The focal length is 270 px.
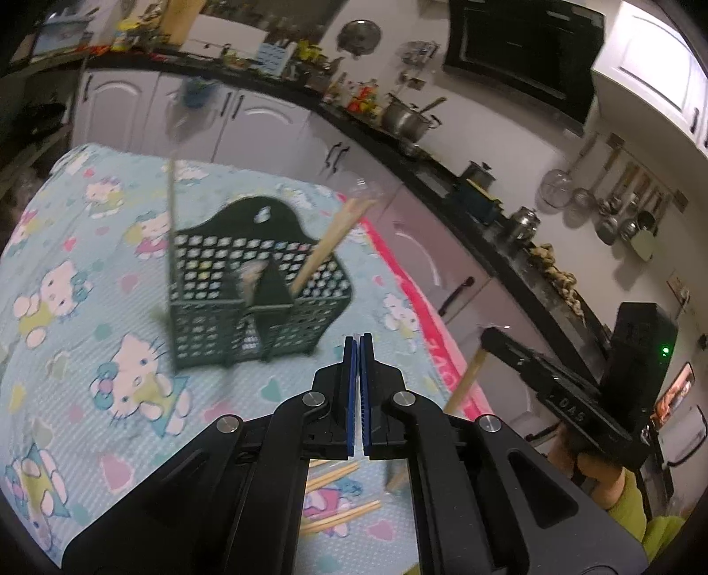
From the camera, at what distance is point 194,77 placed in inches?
31.14

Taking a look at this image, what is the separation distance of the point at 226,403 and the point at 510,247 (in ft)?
2.82

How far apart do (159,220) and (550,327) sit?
73.2 cm

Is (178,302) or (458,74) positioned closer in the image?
(178,302)

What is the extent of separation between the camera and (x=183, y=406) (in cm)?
20.3

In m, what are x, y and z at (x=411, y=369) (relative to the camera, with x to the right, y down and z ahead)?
(0.088, 0.134, 0.398)

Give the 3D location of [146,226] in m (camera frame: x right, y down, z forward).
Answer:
(-0.316, -0.084, 0.322)

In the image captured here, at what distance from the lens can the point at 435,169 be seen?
4.174 ft

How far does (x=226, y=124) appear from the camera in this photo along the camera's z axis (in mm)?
1066

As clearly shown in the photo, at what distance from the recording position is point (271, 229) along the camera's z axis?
25.8 centimetres

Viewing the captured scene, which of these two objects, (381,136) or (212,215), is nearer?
(212,215)

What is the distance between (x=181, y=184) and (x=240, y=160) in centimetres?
96.7

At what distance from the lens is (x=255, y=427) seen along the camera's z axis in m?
0.07

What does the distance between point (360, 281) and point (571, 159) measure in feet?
3.44

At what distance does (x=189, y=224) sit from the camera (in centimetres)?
37.6

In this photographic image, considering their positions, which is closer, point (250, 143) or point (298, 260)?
point (298, 260)

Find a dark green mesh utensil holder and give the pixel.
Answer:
(251, 291)

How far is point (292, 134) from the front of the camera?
1267 mm

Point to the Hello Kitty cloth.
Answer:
(88, 266)
